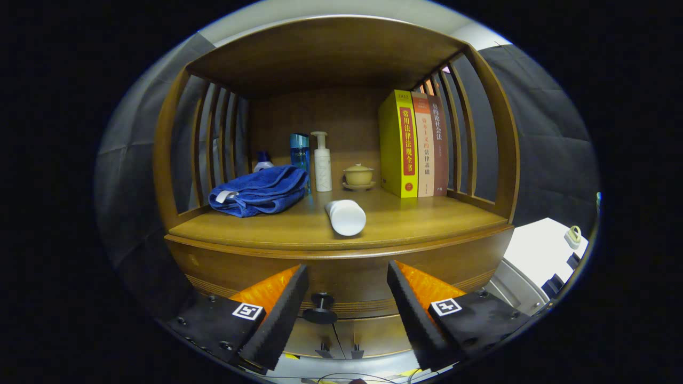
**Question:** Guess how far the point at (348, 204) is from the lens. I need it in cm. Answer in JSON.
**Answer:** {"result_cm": 18}

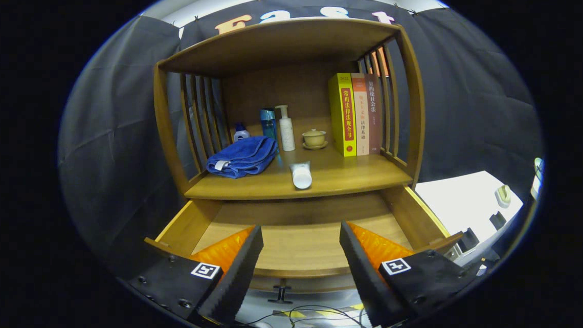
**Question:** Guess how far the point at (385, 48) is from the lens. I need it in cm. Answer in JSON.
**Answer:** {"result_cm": 25}

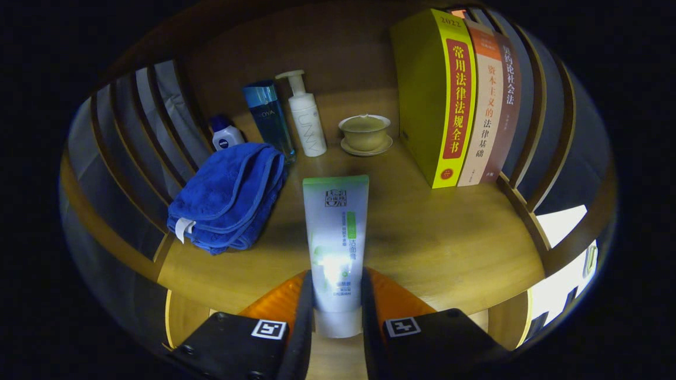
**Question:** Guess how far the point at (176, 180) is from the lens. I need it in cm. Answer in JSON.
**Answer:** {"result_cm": 25}

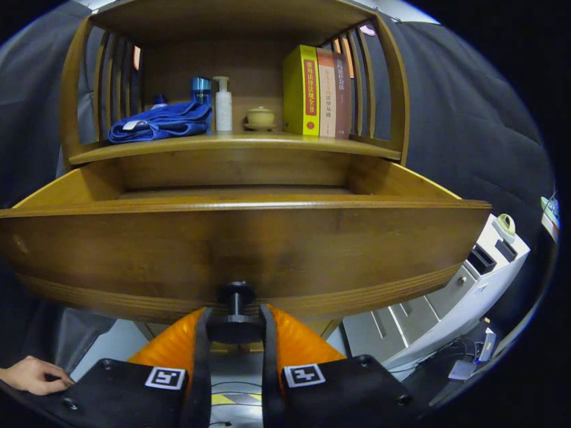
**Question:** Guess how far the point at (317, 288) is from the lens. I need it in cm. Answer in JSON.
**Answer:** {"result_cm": 17}

